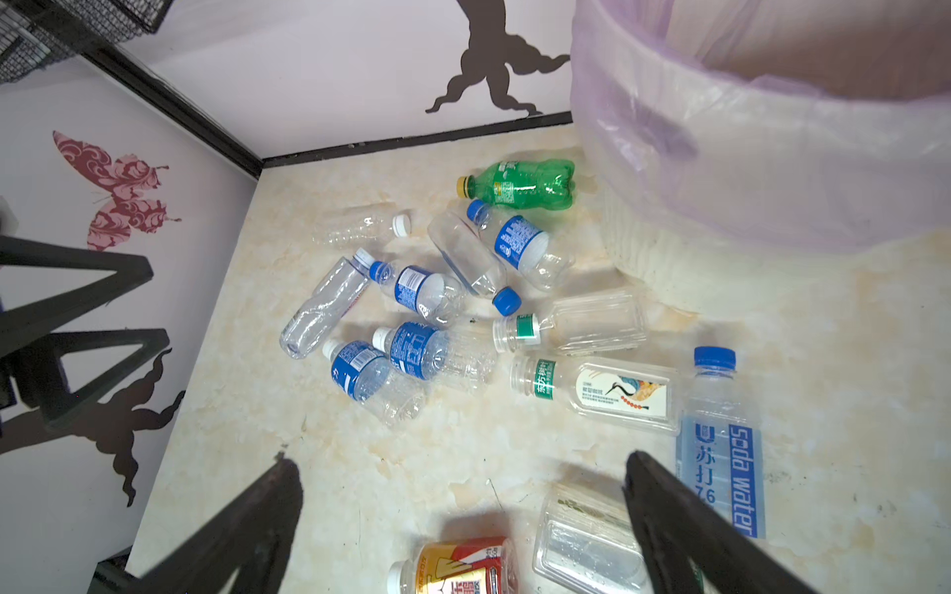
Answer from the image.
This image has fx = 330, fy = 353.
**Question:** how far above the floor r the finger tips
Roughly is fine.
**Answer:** The tool tip's height over the floor is 13 inches.

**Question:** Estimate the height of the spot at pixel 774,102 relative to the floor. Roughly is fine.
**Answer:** The spot at pixel 774,102 is 12 inches above the floor.

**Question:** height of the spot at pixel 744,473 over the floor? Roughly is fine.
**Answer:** The spot at pixel 744,473 is 2 inches above the floor.

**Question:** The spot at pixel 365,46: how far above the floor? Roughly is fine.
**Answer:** Measured up from the floor, the spot at pixel 365,46 is at 6 inches.

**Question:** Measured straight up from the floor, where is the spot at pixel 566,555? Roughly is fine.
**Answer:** The spot at pixel 566,555 is 2 inches above the floor.

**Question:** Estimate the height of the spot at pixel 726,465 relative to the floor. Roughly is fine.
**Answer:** The spot at pixel 726,465 is 2 inches above the floor.

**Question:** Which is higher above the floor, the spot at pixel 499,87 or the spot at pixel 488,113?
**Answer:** The one that's higher is the spot at pixel 499,87.

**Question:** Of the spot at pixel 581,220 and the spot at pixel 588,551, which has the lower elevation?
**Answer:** Of the spot at pixel 581,220 and the spot at pixel 588,551, the spot at pixel 581,220 is lower.

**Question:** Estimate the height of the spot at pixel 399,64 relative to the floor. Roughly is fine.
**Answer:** Measured up from the floor, the spot at pixel 399,64 is at 4 inches.

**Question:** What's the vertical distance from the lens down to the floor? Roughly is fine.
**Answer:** The lens's height over the floor is 17 inches.

